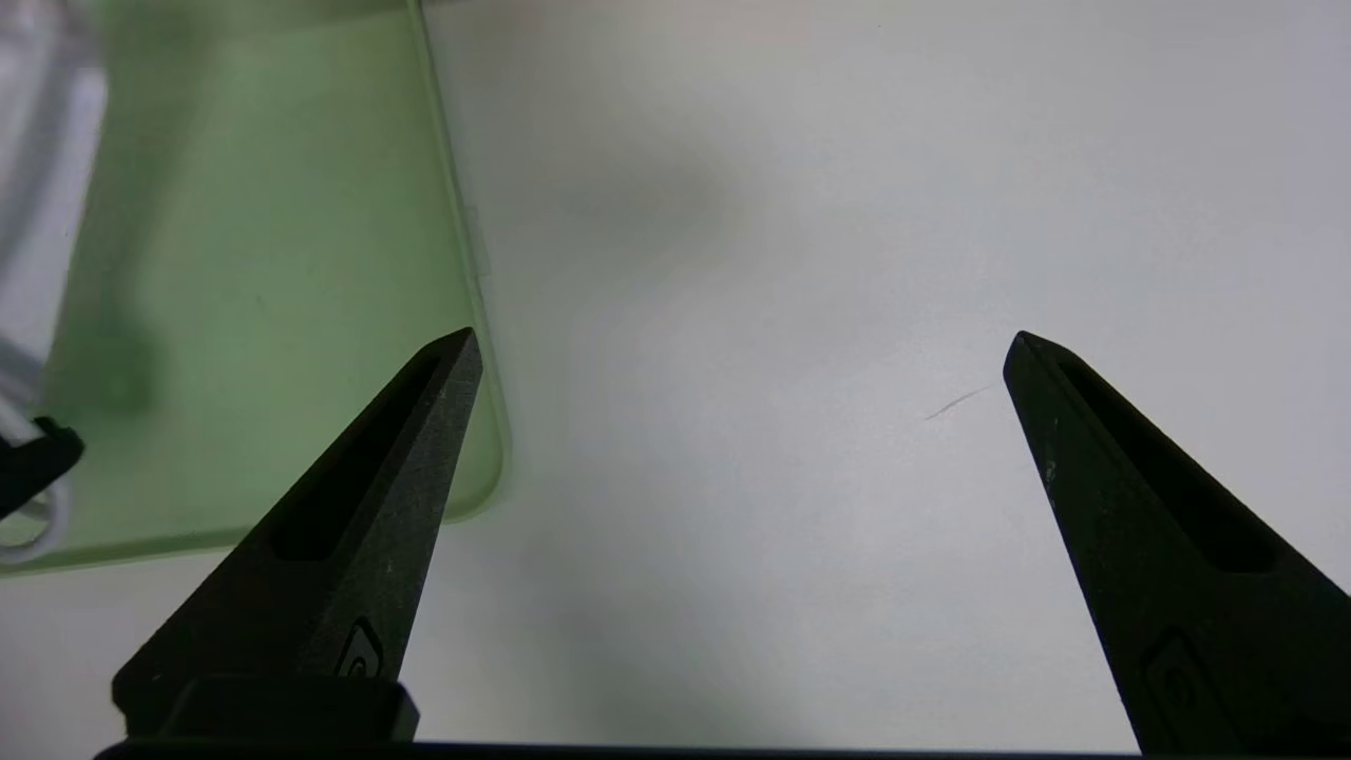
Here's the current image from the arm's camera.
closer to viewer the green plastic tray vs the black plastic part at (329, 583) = the black plastic part
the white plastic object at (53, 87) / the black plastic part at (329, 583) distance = 38.4 cm
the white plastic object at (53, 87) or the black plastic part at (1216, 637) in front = the black plastic part
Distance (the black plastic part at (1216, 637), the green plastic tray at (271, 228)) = 35.9 cm
